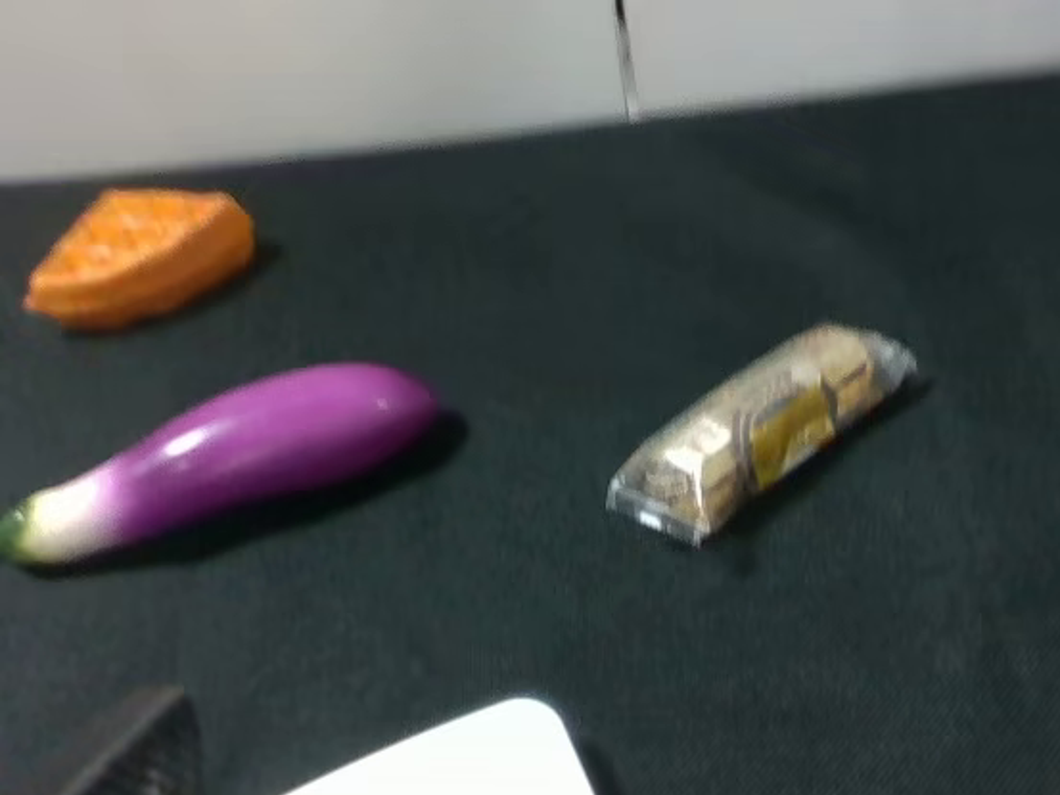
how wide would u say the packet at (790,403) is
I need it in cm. About 4.5 cm
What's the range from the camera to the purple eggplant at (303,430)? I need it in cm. About 47.8 cm
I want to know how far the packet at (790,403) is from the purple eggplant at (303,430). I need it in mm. About 197 mm
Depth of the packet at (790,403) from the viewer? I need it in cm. About 46.0 cm
